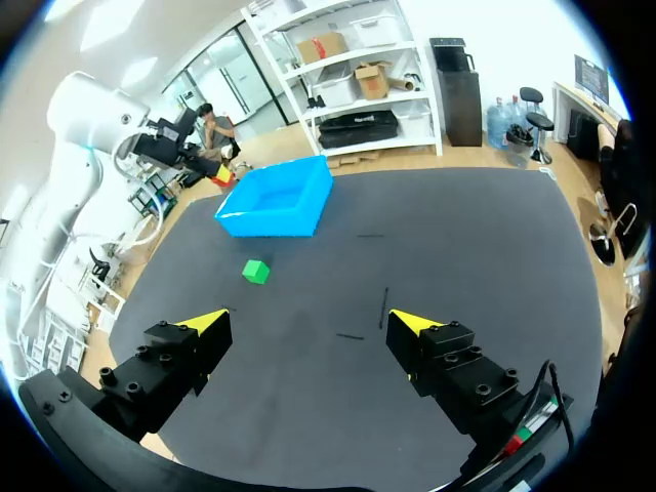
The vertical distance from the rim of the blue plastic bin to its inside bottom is 72 mm.
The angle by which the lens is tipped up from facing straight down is 44°.
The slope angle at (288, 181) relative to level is 85°.
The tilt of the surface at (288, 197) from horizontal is 4°.
